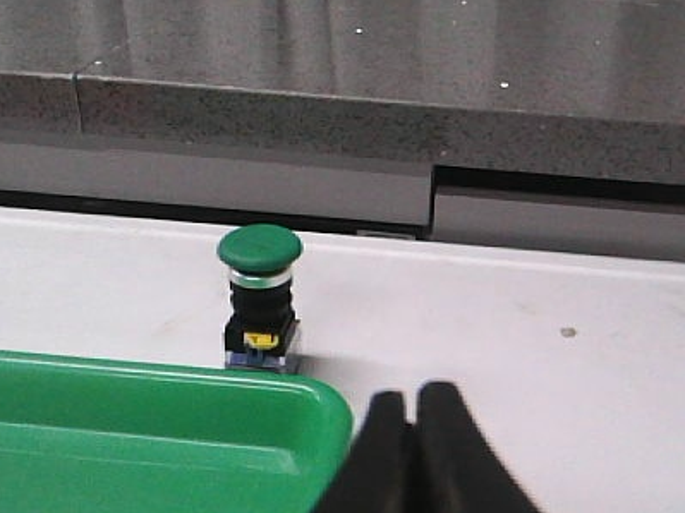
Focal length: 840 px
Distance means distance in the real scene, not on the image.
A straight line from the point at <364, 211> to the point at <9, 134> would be 235 mm long.
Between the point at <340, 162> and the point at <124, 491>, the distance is 258 mm.
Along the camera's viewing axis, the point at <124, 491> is 358 mm out.
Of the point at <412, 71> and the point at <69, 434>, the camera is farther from the point at <412, 71>.
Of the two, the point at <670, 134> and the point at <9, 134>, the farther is the point at <9, 134>.
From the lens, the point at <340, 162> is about 545 mm away.
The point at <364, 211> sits 563 mm from the camera.
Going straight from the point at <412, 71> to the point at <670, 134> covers 173 mm.
